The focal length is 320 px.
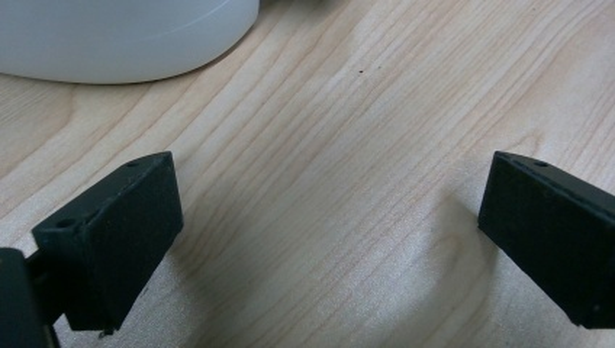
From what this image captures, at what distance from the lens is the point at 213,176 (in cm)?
10.3

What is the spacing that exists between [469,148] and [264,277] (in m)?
0.079

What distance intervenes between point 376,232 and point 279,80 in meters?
0.065

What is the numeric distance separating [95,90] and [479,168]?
0.139 metres

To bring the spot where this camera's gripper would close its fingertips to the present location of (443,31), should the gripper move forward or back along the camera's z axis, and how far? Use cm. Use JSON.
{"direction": "forward", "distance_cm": 1.9}

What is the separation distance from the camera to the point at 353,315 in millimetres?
87

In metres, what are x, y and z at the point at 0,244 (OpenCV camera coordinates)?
(-0.092, 0.021, 0.094)

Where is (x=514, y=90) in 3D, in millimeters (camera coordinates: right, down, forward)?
(77, -31, 116)

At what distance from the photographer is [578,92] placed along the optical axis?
0.381 ft

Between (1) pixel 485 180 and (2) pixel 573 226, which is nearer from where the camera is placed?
(2) pixel 573 226

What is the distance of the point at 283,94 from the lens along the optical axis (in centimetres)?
11.5

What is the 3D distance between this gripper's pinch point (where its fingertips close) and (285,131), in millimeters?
16

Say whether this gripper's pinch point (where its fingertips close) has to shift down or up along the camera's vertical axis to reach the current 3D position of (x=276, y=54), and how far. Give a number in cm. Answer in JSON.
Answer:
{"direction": "up", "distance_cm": 4.2}

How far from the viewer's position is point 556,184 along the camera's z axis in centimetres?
6.5

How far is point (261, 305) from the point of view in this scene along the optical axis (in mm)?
88

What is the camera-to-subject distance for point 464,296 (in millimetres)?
89

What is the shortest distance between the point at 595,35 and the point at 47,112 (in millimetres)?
213

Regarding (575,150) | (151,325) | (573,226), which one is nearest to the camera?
(573,226)

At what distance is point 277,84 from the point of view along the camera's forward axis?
0.383ft

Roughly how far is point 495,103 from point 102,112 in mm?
142

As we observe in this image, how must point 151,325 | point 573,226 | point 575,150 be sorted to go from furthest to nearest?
point 575,150 → point 151,325 → point 573,226

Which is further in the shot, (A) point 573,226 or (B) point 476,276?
(B) point 476,276

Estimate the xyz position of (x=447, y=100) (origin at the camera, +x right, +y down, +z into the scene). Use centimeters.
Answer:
(5.1, -2.7, 11.4)

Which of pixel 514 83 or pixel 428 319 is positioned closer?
pixel 428 319

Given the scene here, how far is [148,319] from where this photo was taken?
0.284 feet

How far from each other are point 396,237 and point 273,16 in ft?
0.327

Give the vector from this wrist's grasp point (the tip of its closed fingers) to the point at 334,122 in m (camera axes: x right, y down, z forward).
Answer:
(0.005, -0.013, 0.003)
